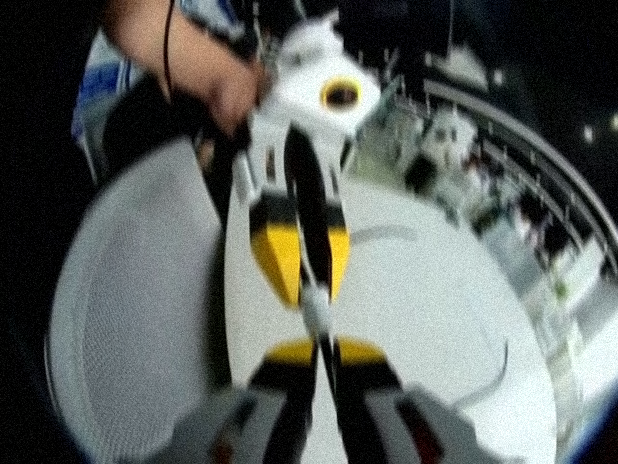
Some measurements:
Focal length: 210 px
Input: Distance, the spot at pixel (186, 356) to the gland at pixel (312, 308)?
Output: I get 16.9 centimetres.
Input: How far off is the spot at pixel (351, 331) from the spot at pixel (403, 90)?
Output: It comes to 584.4 centimetres.
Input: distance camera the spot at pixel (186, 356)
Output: Estimated at 16.0 centimetres.
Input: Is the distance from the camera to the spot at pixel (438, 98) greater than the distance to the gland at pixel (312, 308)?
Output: yes
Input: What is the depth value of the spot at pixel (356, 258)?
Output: Looks like 40.3 centimetres.
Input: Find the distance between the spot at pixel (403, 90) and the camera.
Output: The depth is 392.0 centimetres.
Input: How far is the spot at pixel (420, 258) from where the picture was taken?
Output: The depth is 49.4 centimetres.
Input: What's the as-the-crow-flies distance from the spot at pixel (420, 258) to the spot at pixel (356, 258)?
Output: About 21.6 centimetres.
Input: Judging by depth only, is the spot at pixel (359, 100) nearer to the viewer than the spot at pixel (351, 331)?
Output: yes
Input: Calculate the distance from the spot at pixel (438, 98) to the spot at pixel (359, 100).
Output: It comes to 563.4 centimetres.
